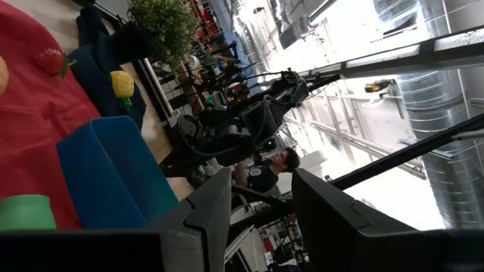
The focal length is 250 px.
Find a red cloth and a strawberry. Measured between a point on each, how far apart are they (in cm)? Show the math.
Red cloth: pixel (46, 105), depth ≈ 29.9 cm
Strawberry: pixel (51, 60), depth ≈ 32.6 cm
Gap in the image plane ≈ 6.7 cm
Depth gap = 32.6 - 29.9 = 2.7 cm
Straight-line distance = √(gap in the image plane² + depth gap²) = √(6.7² + 2.7²) = 7.2 cm
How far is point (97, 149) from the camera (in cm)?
26.1
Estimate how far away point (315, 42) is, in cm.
389.6
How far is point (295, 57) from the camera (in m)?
4.53
